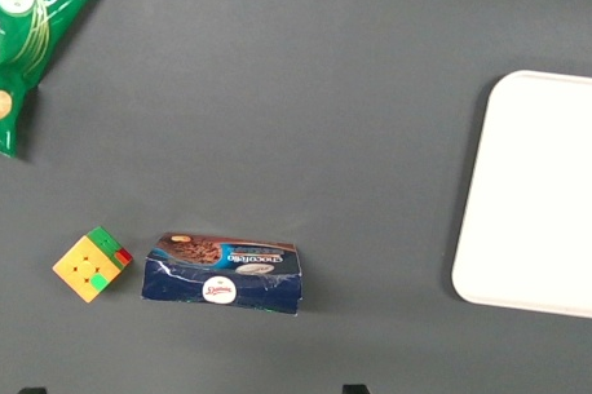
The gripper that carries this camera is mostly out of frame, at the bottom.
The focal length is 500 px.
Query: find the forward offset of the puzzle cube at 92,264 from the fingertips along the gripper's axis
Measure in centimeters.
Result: 36.8cm.
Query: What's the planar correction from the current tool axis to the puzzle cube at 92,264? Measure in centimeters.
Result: 13.1cm left and 4.9cm down.
